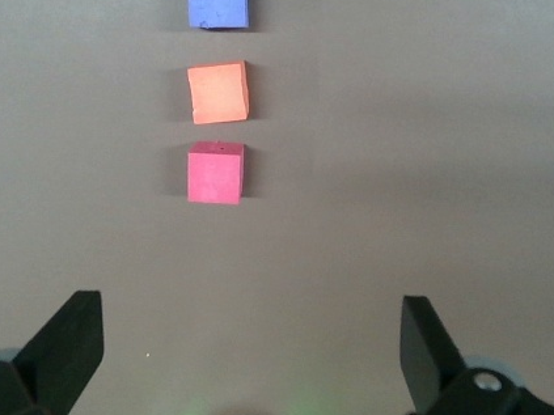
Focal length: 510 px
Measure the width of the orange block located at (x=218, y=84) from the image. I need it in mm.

Approximately 61 mm.

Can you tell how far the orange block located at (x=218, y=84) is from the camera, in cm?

Approximately 56.6 cm.

